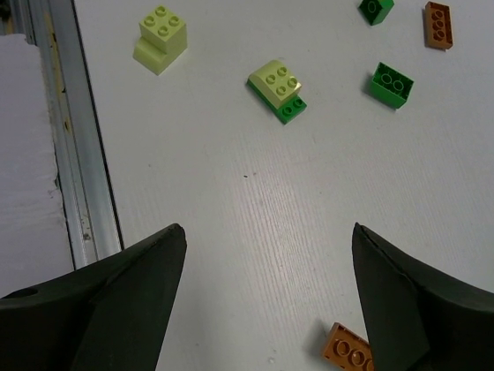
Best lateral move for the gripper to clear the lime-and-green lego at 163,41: right.
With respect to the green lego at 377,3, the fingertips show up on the left side of the frame.
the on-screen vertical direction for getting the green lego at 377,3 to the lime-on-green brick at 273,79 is down
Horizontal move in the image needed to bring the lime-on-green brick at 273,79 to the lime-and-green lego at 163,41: left.
